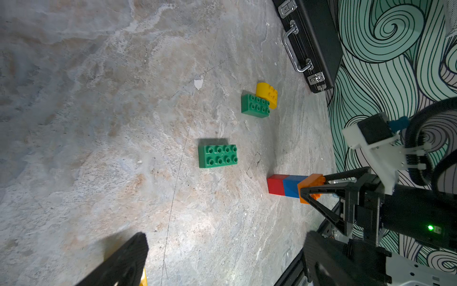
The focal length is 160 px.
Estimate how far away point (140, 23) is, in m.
0.212
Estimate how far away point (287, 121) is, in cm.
42.7
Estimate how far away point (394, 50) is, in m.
0.517
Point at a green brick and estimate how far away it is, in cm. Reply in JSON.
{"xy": [219, 155], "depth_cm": 25.4}
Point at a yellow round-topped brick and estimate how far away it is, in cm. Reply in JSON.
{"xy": [265, 91], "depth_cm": 34.6}
